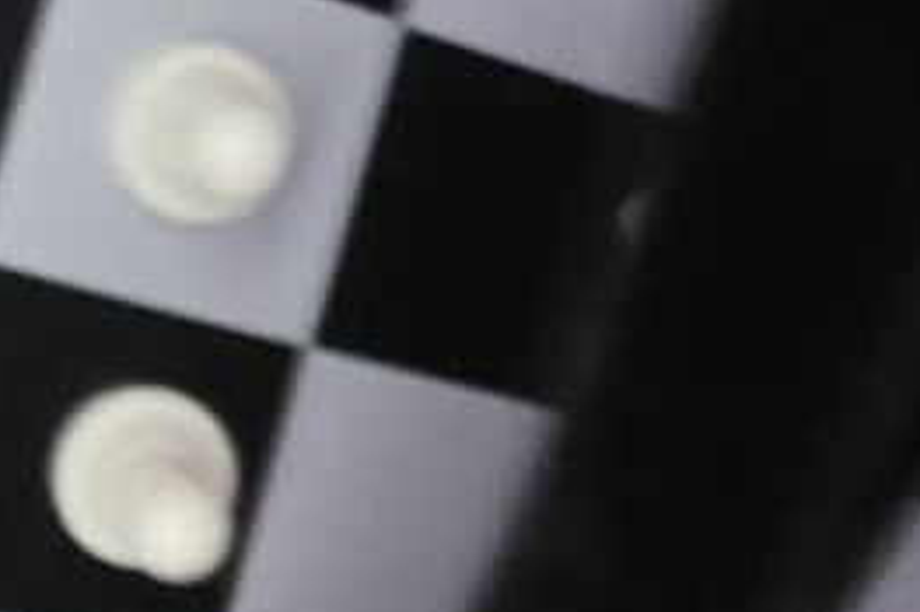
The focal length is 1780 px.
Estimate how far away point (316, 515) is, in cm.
16.4
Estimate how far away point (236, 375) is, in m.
0.161
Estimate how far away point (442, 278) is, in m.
0.169
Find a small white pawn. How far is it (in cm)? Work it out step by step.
Position in the image: (141, 473)
Edges: (50, 484), (236, 484)
Span in the image = 236 - 50 = 186 px
Real span ~ 1.7 cm
Distance from the camera = focal length * real span / span in the image = 1780 * 1.7 / 186 = 16.3 cm
